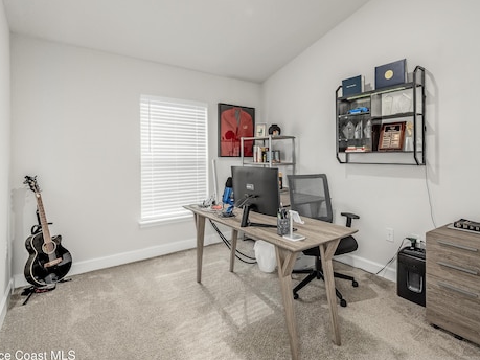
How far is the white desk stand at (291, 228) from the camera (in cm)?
190.4
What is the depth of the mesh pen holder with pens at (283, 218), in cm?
195.1
